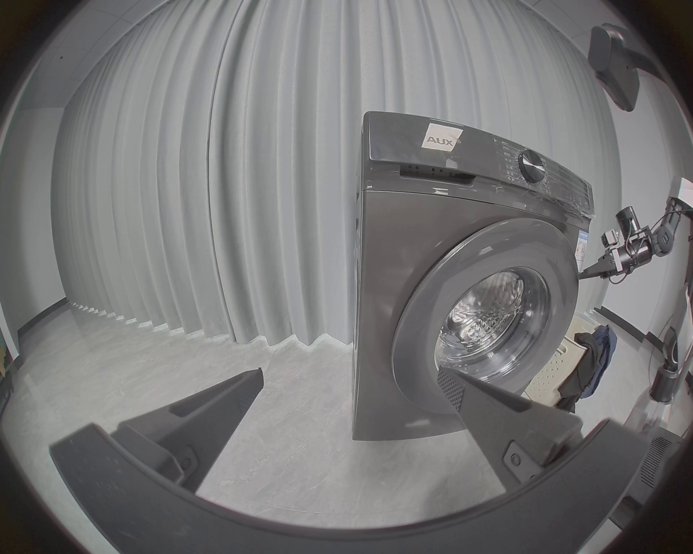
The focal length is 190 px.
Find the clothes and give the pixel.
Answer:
(587,361)

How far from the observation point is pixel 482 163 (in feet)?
0.721

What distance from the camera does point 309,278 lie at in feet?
2.800

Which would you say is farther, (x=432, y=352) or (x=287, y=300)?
(x=287, y=300)

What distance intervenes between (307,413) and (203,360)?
634 mm

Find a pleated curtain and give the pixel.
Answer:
[181,181]

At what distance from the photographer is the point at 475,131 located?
21.2 centimetres

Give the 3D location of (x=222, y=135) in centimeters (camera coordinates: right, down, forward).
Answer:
(-54.0, -62.0, 60.4)

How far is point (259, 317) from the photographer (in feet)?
3.048

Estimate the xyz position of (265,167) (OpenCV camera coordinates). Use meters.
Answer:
(-0.348, -0.473, 0.702)

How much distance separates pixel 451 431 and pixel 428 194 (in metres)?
0.726

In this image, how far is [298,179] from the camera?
699 millimetres

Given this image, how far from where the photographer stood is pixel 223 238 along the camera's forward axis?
751mm

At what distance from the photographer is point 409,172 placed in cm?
24.2

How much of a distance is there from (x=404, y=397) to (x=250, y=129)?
1075 mm

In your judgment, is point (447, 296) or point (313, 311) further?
point (313, 311)

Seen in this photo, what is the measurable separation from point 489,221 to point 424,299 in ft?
0.559

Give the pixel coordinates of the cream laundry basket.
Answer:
(553, 374)

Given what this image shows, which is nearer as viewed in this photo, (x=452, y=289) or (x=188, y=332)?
(x=452, y=289)

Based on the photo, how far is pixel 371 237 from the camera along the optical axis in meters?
0.277
